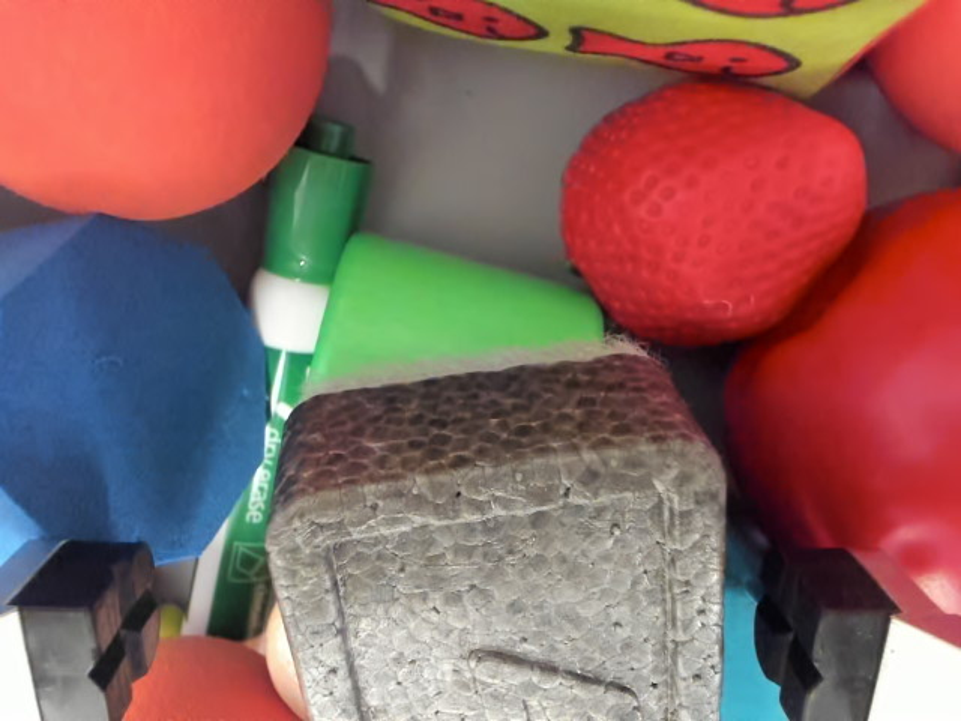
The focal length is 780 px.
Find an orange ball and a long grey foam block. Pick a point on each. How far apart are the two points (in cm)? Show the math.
Orange ball: pixel (147, 111), depth ≈ 9.6 cm
Long grey foam block: pixel (496, 544), depth ≈ 8.5 cm
Gap across the image ≈ 6.6 cm
Depth gap = 9.6 − 8.5 = 1.1 cm
Total distance = √(gap across the image² + depth gap²) = √(6.6² + 1.1²) = 6.7 cm
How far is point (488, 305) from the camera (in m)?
0.123
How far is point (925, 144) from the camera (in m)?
0.150
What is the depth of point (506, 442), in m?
0.084
